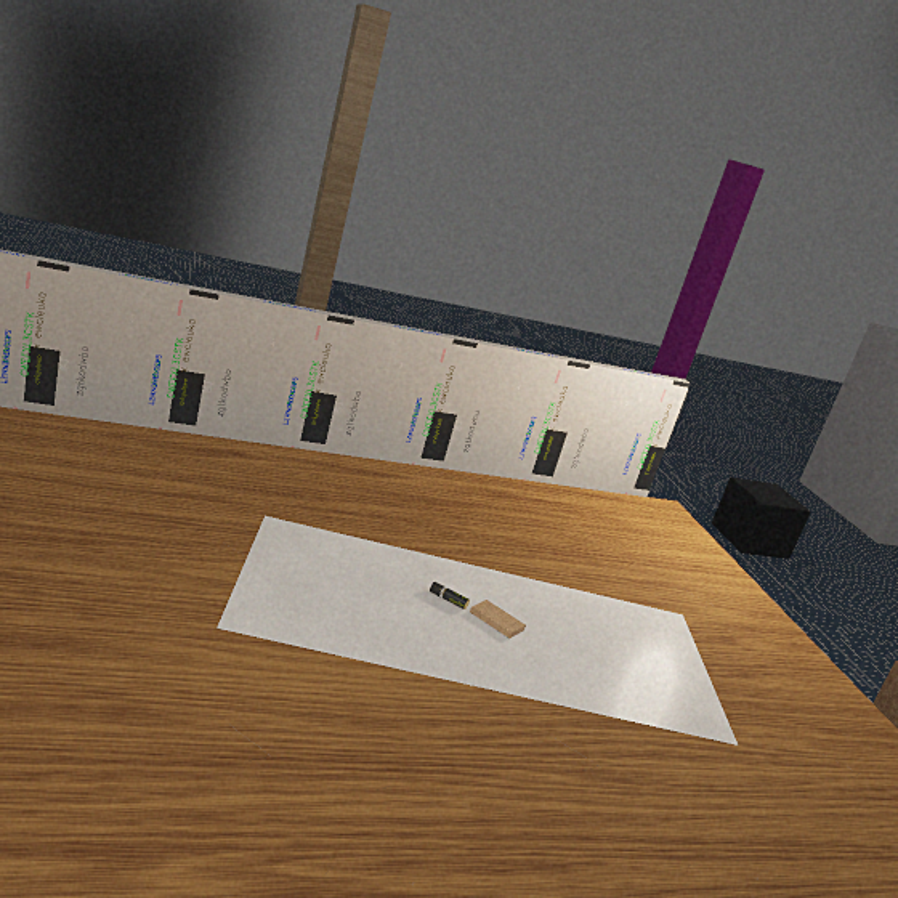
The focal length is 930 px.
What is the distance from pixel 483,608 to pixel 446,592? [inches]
1.9
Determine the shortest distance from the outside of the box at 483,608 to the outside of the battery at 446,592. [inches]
0.3
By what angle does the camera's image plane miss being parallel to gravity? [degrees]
21
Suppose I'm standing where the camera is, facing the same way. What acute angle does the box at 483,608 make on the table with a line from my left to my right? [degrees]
39
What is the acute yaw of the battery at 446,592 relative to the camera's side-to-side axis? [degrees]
28
